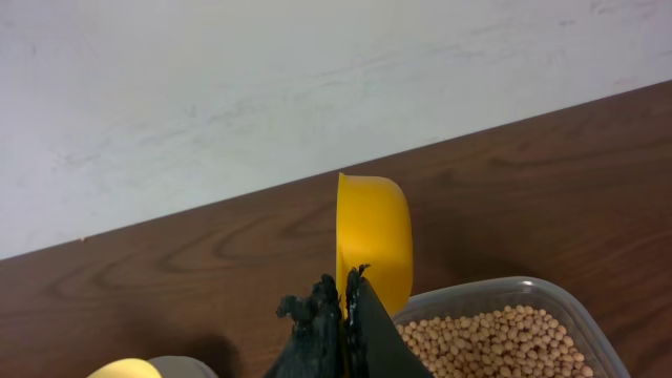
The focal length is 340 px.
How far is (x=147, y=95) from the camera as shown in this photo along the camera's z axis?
441mm

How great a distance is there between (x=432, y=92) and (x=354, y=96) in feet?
0.366

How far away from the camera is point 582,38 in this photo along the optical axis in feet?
1.497

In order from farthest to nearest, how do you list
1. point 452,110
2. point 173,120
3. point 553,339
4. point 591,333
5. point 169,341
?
1. point 452,110
2. point 173,120
3. point 169,341
4. point 553,339
5. point 591,333

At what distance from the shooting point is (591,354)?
0.231 metres

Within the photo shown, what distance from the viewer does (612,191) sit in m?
0.396

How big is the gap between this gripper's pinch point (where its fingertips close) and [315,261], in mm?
341

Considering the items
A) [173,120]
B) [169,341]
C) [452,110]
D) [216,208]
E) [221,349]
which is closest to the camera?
[221,349]

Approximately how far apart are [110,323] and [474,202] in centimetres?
49.8

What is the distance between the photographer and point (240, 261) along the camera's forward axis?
1.512 ft

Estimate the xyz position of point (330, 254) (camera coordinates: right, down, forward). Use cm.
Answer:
(-0.3, 8.5, 43.2)

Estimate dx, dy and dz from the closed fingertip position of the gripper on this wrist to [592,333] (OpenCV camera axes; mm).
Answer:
(179, 65, 137)

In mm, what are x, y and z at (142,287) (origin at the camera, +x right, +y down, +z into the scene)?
(-267, 140, 475)

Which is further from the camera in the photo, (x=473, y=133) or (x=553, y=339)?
(x=473, y=133)

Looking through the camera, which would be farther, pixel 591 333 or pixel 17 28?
pixel 17 28

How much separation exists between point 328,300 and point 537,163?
0.466 meters

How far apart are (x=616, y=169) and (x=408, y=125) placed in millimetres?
265

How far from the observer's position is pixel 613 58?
479mm

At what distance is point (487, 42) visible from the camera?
447 mm

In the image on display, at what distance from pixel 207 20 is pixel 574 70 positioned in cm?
50.2

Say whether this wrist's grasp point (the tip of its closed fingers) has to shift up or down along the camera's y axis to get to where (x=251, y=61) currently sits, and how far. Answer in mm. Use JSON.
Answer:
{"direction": "up", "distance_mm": 193}

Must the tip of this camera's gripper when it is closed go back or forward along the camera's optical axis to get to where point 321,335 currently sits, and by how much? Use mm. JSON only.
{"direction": "back", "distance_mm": 26}

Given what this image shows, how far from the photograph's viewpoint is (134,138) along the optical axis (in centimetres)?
47.9

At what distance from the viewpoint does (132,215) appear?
1.870 feet

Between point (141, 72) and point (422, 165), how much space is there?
39.8 cm

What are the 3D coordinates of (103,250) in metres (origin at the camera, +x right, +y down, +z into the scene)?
(-0.377, 0.104, 0.556)
